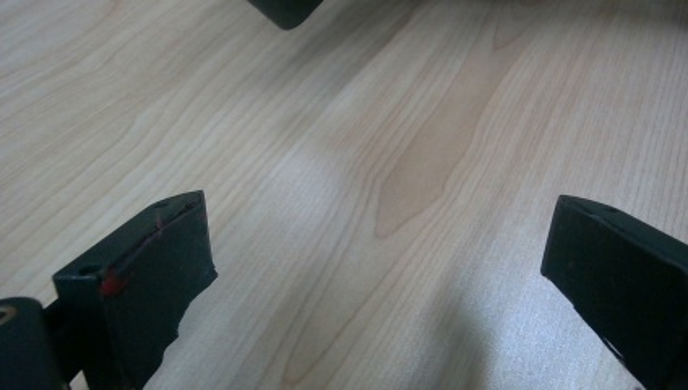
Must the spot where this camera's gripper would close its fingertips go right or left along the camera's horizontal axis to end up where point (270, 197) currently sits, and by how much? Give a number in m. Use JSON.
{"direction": "left", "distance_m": 0.040}

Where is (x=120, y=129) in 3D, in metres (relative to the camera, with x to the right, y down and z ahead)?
(-0.107, -0.032, 0.168)

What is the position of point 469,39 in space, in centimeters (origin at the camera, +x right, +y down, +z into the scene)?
(6.9, -8.6, 19.3)

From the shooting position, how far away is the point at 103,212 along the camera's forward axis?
0.14m

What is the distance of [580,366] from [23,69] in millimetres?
292

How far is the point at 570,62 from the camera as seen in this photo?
0.596ft

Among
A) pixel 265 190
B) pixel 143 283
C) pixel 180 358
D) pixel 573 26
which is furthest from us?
pixel 573 26

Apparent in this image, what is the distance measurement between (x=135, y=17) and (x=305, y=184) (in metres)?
0.17

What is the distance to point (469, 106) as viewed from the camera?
16.8 centimetres

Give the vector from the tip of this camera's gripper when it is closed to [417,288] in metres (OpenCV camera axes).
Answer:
(0.017, 0.026, 0.011)

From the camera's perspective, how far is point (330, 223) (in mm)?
139

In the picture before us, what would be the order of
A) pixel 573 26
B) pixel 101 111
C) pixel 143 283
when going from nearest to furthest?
pixel 143 283
pixel 101 111
pixel 573 26

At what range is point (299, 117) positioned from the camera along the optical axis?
0.551 feet

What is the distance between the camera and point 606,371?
0.11 m

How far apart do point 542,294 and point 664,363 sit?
0.199ft

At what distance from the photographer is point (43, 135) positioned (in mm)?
167

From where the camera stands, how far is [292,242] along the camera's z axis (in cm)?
13.5

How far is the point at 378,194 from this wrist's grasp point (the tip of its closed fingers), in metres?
0.03

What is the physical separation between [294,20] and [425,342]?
0.431 feet

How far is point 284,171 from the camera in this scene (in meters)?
0.15

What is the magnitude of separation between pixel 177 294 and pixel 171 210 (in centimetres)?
1.8

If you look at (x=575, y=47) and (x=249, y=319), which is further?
(x=575, y=47)

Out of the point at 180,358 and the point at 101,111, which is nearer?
the point at 180,358

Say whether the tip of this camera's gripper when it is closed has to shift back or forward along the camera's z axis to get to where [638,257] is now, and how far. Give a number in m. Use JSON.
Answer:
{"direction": "back", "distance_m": 0.048}

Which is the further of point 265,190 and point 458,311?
point 265,190

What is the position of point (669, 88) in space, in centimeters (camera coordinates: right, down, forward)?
(15.8, -5.2, 17.0)

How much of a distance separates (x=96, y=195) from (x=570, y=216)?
0.17 metres
